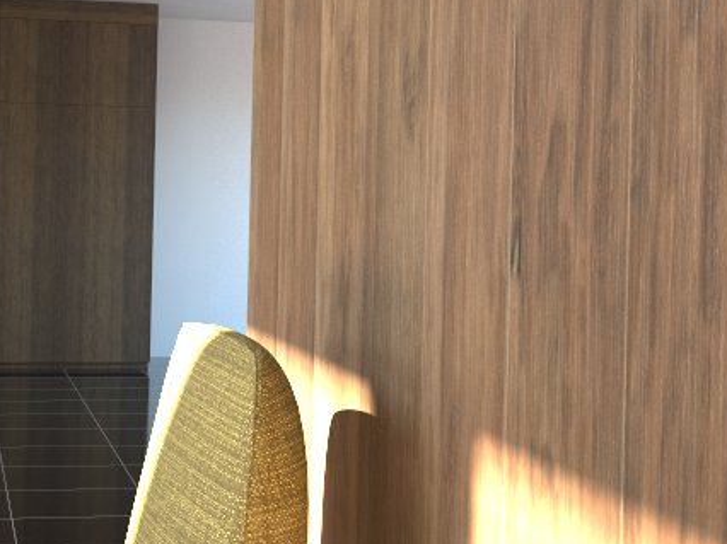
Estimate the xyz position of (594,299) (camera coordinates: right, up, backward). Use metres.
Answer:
(0.22, -0.03, -1.45)

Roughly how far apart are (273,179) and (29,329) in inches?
328

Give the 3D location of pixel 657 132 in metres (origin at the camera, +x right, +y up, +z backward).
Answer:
(0.25, 0.12, -1.32)

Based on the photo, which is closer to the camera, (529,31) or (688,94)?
(688,94)

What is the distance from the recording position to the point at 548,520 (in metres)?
1.55

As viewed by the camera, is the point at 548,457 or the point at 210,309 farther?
the point at 210,309

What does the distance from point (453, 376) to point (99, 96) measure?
9394 millimetres

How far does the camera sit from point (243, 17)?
11.8m

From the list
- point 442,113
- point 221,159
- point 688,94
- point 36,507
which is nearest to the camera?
point 688,94

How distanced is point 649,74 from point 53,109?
388 inches

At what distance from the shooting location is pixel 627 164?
1378mm

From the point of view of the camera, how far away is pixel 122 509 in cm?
621

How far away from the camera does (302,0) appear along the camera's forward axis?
104 inches

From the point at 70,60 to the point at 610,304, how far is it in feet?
32.3

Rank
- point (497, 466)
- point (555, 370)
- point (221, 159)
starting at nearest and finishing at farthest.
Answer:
point (555, 370), point (497, 466), point (221, 159)

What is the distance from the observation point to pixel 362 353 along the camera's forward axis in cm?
224

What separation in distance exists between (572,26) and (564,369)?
1.11 ft

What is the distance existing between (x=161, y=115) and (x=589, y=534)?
35.2ft

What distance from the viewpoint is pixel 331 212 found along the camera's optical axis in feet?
7.96

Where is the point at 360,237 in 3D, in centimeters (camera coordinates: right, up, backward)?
(0, 5, -225)

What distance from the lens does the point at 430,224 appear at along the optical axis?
1930 mm

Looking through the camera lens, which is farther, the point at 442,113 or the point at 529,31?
the point at 442,113

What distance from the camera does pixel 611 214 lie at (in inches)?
55.5
